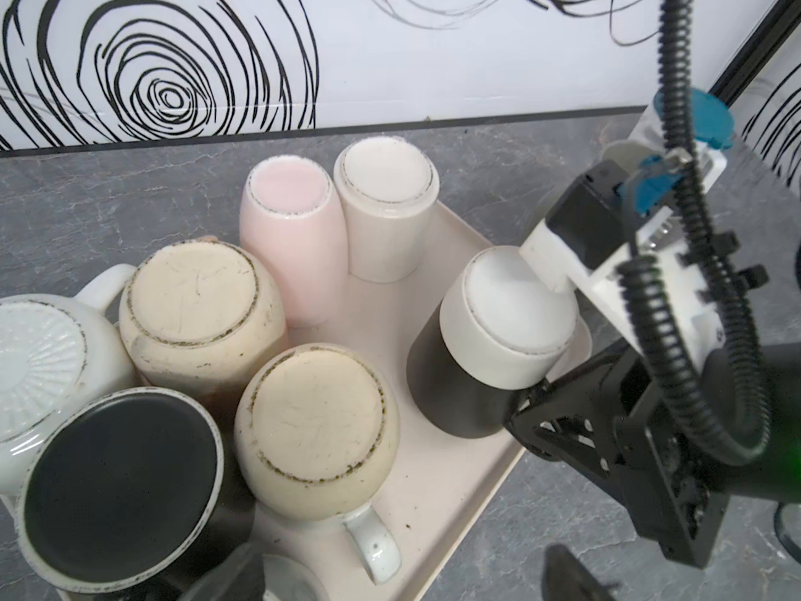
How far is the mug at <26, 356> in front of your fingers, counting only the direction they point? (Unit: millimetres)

Looks like 117 mm.

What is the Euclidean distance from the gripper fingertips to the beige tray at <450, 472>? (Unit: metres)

The gap is 0.210 m.

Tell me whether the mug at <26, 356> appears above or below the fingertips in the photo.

The mug at <26, 356> appears above the fingertips in the photo.

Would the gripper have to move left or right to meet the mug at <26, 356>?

Left, I think.

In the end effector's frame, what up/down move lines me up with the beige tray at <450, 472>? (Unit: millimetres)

It's 132 mm down.

